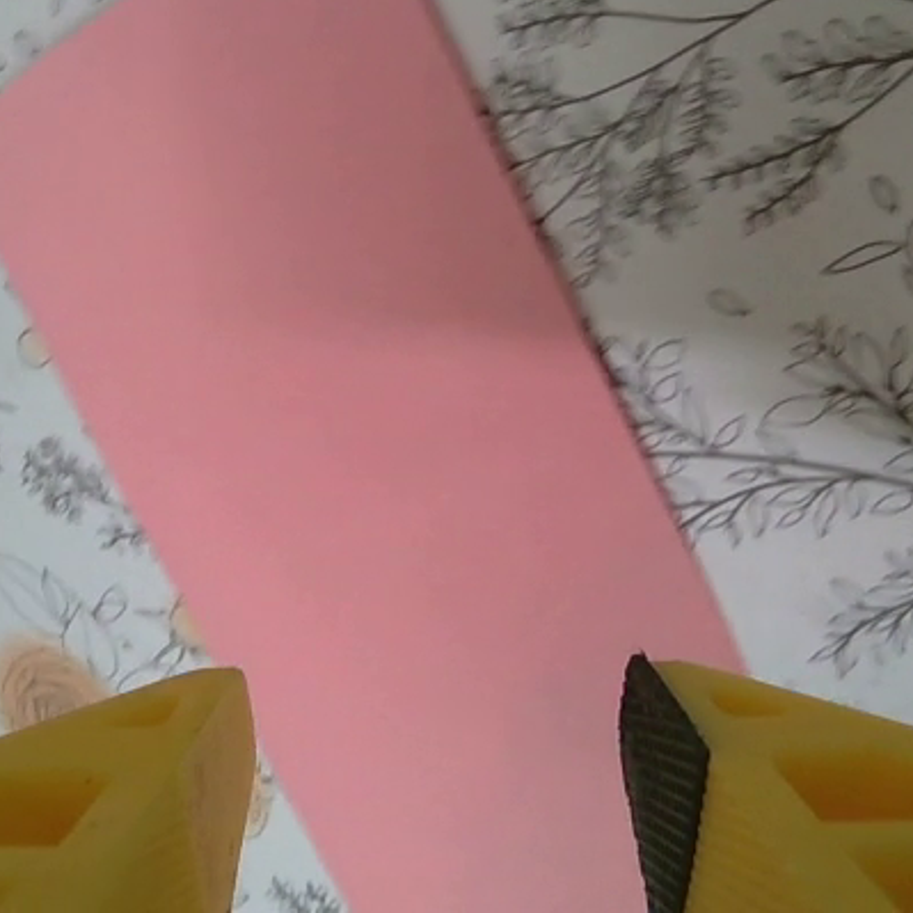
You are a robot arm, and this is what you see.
finger alignment to the pink sheet @ (245,197) ... left 32 mm and up 33 mm
distance camera to the pink sheet @ (245,197) ... 151 mm
